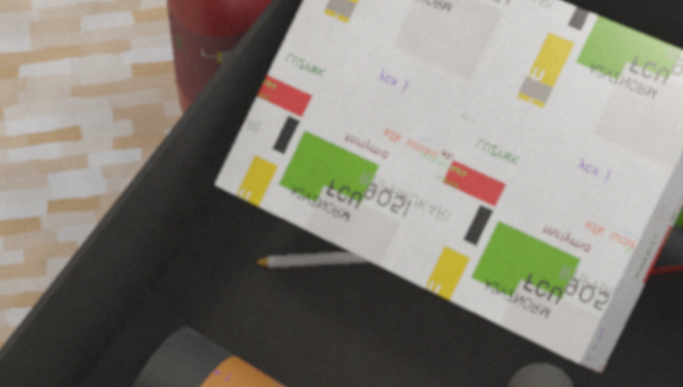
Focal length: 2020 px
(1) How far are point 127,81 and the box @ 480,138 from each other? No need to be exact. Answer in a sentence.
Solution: The distance of point 127,81 from the box @ 480,138 is about 0.4 m.
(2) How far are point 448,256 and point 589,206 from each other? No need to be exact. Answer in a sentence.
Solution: The distance of point 448,256 from point 589,206 is about 0.1 m.
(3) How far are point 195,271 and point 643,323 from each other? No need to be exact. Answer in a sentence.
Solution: The distance of point 195,271 from point 643,323 is about 0.3 m.
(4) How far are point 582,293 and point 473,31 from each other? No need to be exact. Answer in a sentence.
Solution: The distance of point 582,293 from point 473,31 is about 0.2 m.
